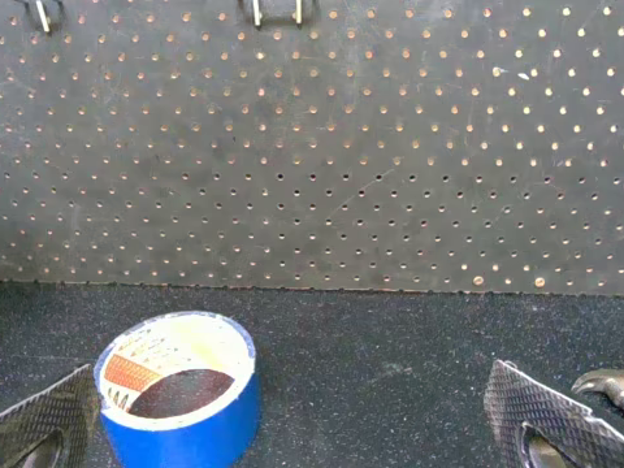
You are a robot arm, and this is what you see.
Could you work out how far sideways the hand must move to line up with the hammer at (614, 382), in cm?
Right by 20.2 centimetres.
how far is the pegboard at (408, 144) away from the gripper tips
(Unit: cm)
25.9 centimetres.
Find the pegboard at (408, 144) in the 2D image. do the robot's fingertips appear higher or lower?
Lower.
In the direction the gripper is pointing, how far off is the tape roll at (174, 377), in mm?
140 millimetres.
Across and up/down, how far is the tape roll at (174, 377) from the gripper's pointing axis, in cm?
Left by 8.5 centimetres; down by 15.3 centimetres.
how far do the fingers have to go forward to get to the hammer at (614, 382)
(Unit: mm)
124 millimetres.
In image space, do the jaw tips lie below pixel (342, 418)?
No.
